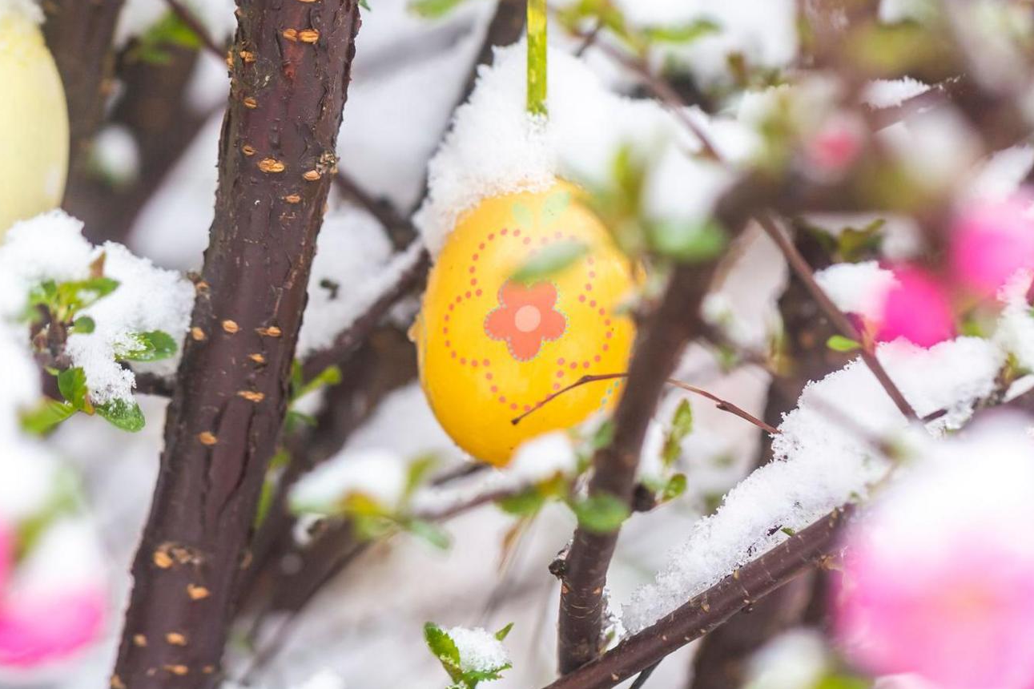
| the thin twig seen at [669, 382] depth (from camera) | 24.4 cm |
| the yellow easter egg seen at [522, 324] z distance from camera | 28.1 cm |
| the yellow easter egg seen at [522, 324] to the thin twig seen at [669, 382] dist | 4.5 cm |
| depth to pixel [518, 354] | 28.2 cm |
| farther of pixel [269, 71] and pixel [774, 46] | pixel [774, 46] |
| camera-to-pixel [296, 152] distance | 26.1 cm |
